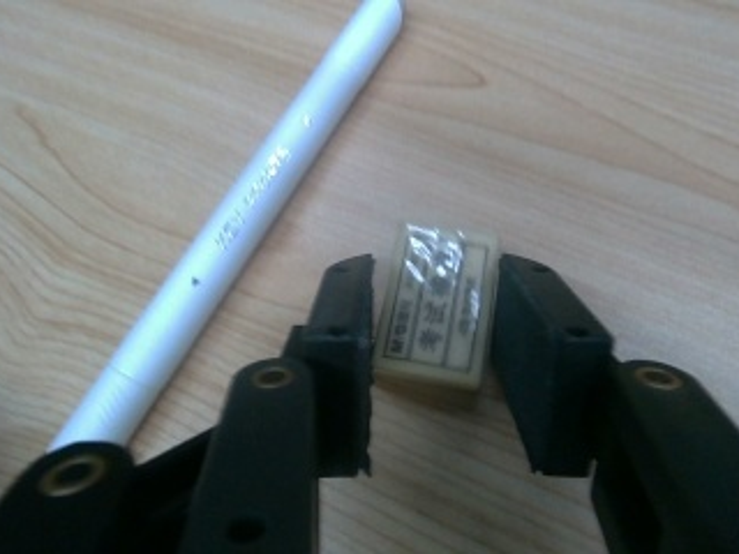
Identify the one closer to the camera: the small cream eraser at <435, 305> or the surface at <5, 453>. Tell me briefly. The small cream eraser at <435, 305>, I think.
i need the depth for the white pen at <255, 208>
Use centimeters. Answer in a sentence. I'd estimate 11.9 centimeters.
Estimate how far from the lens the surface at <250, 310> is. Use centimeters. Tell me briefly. 12.1 centimeters, roughly.
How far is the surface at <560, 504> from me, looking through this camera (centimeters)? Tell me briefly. 9.9 centimeters.
